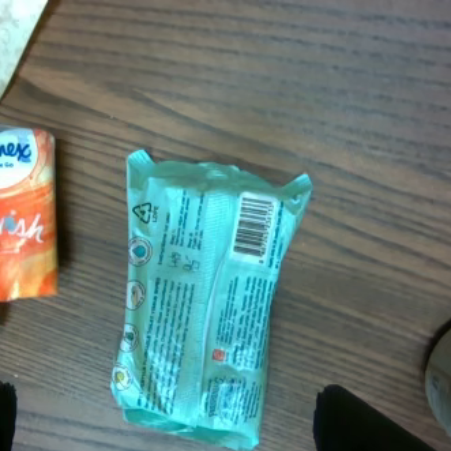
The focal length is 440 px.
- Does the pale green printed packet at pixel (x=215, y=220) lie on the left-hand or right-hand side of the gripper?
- Right
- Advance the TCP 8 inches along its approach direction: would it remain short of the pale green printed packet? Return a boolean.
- False
